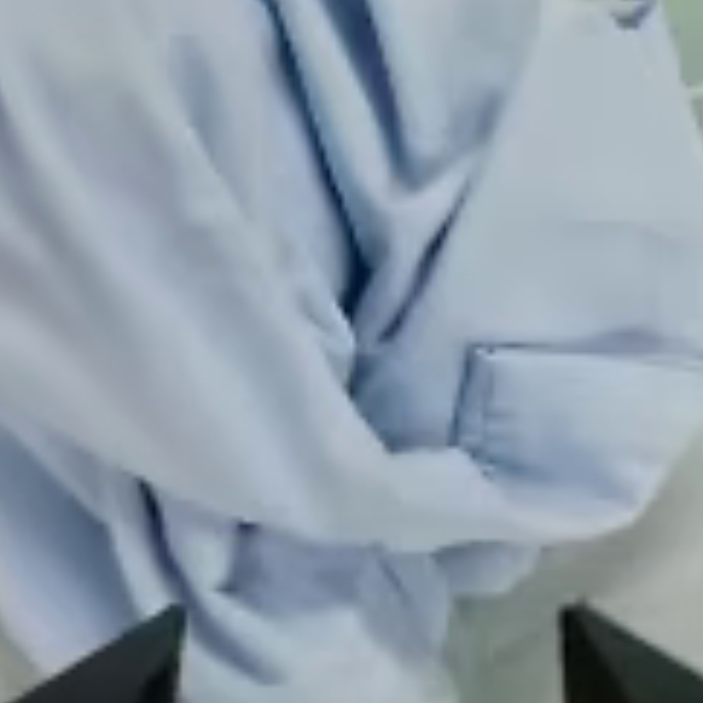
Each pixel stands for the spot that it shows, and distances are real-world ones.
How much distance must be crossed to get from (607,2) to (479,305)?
116 mm

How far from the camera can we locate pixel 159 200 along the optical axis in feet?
0.92

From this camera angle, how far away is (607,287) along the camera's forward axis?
0.34 m

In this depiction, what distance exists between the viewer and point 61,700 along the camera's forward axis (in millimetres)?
155

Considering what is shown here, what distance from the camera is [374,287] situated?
0.33 meters

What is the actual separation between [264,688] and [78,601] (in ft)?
0.19

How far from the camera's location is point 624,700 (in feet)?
0.53

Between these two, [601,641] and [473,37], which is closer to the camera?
[601,641]

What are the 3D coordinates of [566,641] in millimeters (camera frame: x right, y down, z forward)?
(31, 42, 189)

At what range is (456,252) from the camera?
1.070 feet

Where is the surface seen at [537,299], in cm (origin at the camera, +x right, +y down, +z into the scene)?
(4.6, -1.3, 33.2)

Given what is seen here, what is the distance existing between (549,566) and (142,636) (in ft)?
0.68

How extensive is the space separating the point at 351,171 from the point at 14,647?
0.484 ft

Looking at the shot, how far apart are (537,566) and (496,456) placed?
5.8cm

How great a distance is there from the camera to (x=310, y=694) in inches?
12.29

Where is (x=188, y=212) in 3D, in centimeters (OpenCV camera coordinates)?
(-3.4, -2.9, 28.0)

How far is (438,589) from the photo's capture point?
0.34 meters

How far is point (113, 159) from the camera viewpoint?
0.28 metres

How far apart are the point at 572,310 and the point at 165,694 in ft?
0.60

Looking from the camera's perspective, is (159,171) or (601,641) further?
(159,171)

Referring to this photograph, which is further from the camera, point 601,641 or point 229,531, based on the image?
point 229,531
